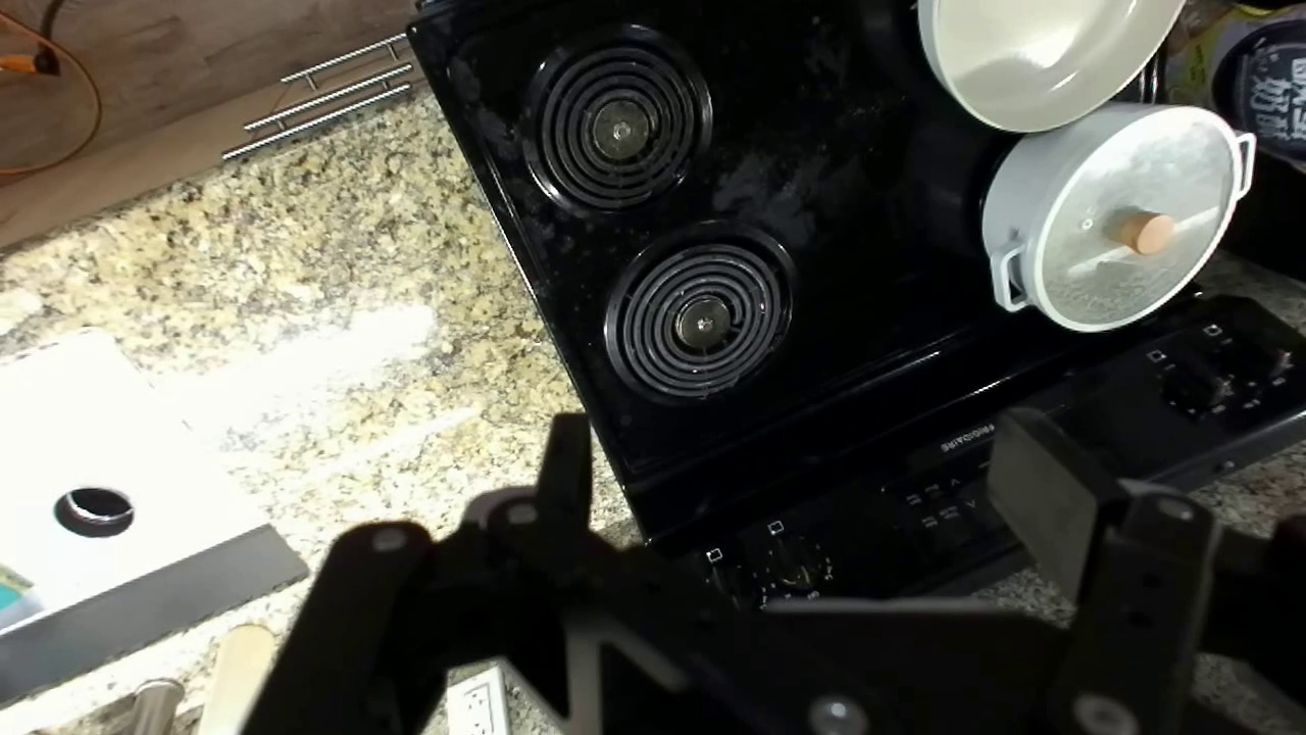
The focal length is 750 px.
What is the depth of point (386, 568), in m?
0.100
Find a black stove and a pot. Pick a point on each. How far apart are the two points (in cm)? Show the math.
Black stove: pixel (705, 144), depth ≈ 74.6 cm
Pot: pixel (1117, 190), depth ≈ 78.7 cm
Difference in the image plane ≈ 43.7 cm
Depth difference = 78.7 − 74.6 = 4.1 cm
Straight-line distance = √(difference in the image plane² + depth difference²) = √(43.7² + 4.1²) = 43.9 cm
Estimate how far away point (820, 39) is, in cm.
73.0
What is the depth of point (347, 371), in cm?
81.2
